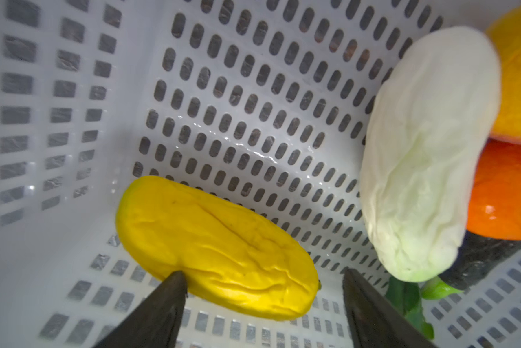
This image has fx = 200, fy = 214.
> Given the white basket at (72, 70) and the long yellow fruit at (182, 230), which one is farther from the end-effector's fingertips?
the white basket
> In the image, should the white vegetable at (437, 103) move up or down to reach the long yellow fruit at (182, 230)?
down
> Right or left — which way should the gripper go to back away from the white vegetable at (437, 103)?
left
